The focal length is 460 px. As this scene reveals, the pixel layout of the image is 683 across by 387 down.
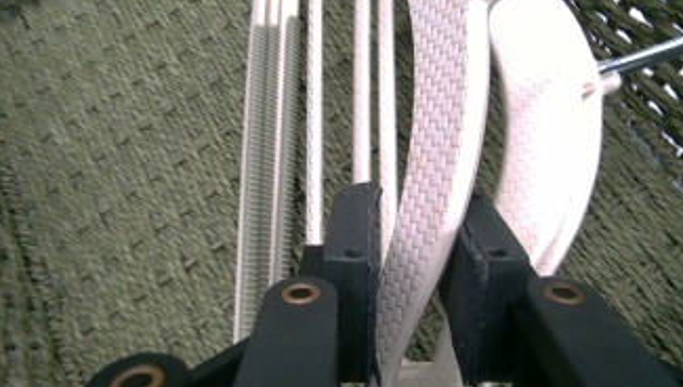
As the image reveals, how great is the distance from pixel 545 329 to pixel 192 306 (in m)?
0.160

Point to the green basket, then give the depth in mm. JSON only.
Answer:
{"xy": [72, 154], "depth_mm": 223}

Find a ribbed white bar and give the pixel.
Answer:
(265,123)

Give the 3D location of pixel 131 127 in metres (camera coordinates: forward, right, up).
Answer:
(0.223, -0.101, 0.032)

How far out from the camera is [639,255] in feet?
0.555

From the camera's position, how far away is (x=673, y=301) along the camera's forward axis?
0.534 ft

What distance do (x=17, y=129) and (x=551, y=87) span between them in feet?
0.814

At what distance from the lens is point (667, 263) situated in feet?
0.547

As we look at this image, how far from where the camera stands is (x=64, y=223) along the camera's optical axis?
0.698 ft

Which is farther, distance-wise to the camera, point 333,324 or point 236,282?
point 236,282

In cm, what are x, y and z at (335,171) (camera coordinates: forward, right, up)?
(20.0, -0.3, 1.0)

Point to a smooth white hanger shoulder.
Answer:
(545, 141)

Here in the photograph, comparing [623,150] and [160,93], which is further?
[160,93]

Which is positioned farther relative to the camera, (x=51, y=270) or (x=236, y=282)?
(x=51, y=270)

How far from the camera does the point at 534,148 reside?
93 millimetres

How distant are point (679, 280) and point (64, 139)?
0.903 ft

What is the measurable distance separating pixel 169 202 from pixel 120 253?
3.0 centimetres

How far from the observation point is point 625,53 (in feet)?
0.553

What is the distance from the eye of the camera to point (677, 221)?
17.0 centimetres

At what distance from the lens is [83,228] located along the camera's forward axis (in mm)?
210
